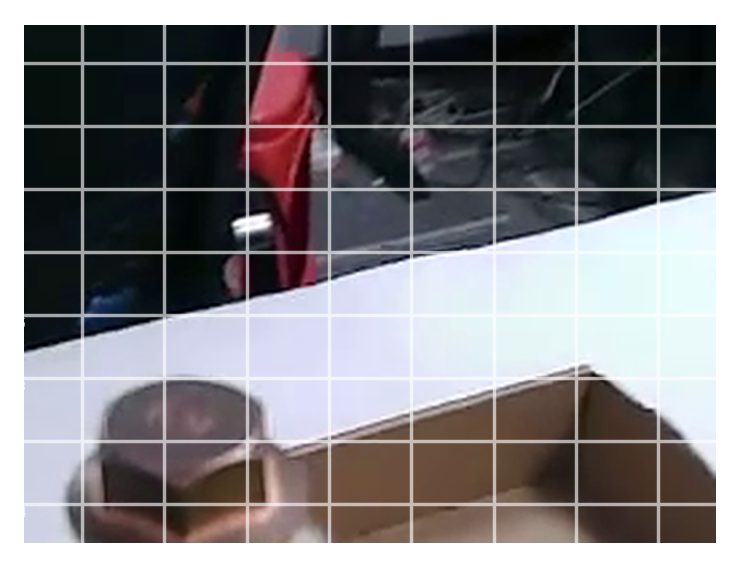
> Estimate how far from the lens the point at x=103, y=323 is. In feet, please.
2.4 feet
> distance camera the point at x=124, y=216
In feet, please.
2.3 feet
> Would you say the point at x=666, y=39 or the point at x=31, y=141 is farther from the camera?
the point at x=666, y=39
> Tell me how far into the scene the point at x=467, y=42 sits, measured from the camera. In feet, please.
8.5 feet
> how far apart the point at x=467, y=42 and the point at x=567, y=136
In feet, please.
0.9 feet
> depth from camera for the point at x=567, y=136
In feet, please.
8.2 feet
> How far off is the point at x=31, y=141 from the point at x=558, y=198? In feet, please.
5.6 feet
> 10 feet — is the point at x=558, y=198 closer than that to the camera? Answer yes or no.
yes
